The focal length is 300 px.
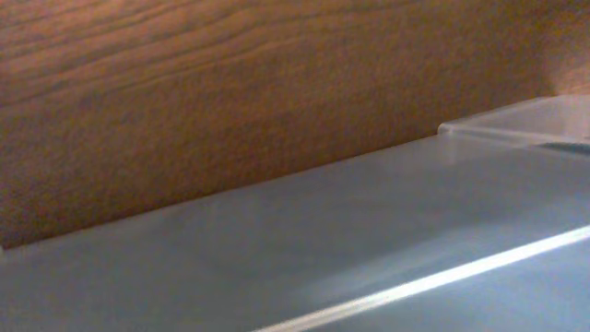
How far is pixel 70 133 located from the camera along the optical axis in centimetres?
12.0

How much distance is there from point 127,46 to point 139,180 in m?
0.055

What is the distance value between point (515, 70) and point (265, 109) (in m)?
0.124

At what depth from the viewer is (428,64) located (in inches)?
5.39

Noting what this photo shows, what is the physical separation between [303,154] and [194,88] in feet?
0.180

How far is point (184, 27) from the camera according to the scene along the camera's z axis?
0.118 m

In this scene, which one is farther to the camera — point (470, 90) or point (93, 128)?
point (470, 90)

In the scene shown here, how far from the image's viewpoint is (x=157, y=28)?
0.383 feet

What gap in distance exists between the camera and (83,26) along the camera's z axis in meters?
0.113

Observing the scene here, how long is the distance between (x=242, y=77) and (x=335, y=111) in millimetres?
43

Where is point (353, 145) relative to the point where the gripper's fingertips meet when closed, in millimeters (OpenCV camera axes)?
(28, -44, 46)

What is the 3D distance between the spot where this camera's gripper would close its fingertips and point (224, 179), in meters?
0.058

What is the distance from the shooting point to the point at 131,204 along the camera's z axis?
0.131m

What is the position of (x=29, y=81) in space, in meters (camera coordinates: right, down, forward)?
(-0.103, -0.033, 0.114)

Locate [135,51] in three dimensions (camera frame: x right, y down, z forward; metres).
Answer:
(-0.063, -0.046, 0.117)

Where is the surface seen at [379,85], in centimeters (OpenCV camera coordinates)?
(3.8, -3.7, 13.6)

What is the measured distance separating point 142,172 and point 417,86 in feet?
0.425

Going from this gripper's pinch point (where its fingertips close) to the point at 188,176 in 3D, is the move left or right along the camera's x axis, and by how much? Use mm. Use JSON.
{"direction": "left", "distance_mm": 47}

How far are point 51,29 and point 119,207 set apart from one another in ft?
0.243

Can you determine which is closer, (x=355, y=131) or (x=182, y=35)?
(x=182, y=35)

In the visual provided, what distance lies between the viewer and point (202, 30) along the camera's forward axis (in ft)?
0.392

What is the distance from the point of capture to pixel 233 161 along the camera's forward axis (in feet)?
0.441

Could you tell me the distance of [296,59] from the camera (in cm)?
12.8
